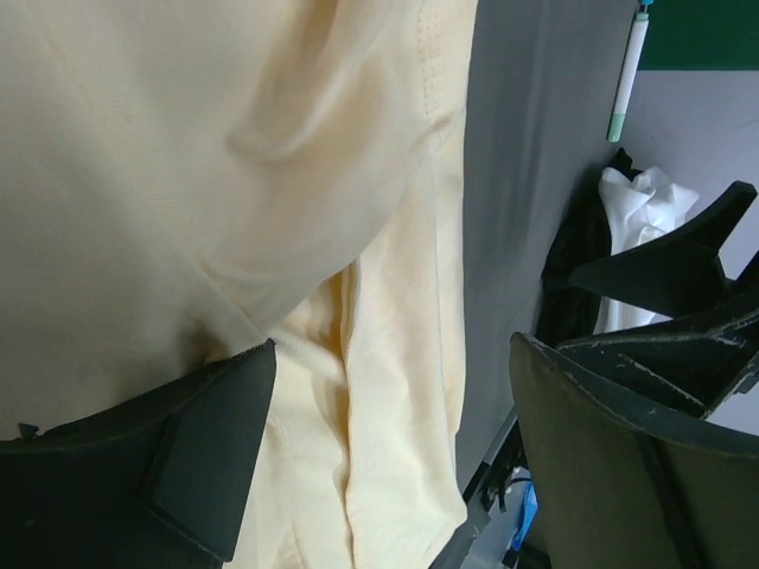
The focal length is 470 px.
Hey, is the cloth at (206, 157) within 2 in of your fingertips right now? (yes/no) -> No
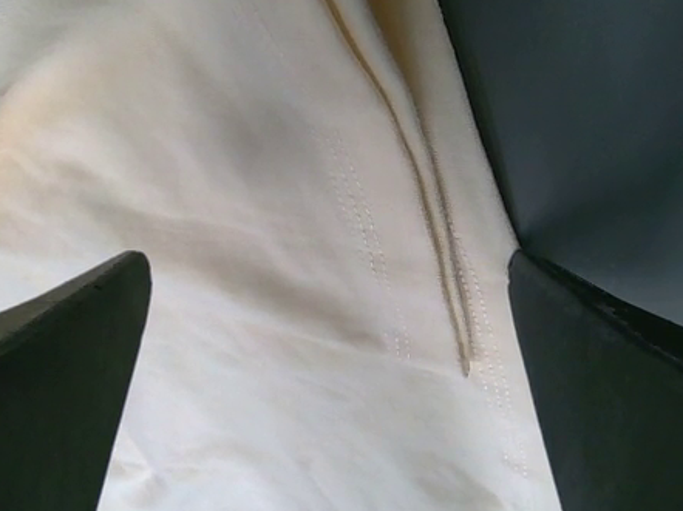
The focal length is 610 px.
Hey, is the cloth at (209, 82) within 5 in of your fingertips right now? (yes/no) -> Yes
